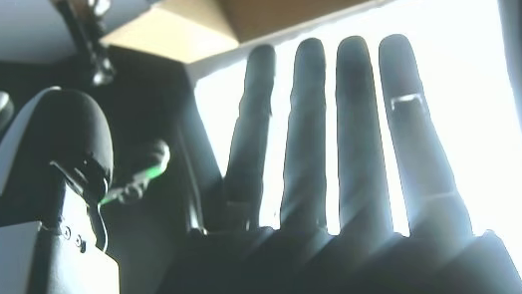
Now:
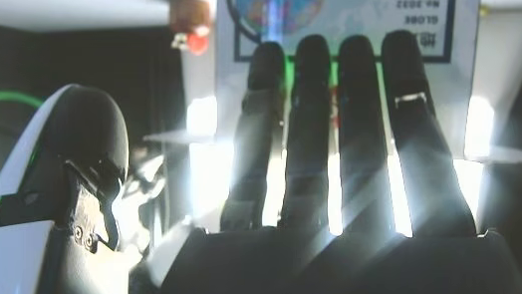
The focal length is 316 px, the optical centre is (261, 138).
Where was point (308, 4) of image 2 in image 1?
out of view
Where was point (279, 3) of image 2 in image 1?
out of view
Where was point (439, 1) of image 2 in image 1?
out of view
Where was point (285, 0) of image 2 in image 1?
out of view
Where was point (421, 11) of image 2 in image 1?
out of view
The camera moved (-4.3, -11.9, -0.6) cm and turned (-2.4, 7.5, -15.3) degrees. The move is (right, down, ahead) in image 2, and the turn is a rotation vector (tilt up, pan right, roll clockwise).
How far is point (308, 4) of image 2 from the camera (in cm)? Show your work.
In image 1: out of view, so can't triangulate
Depth by eye ≈ 17.3 cm
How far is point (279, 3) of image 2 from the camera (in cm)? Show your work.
In image 1: out of view, so can't triangulate
Depth by eye ≈ 17.6 cm
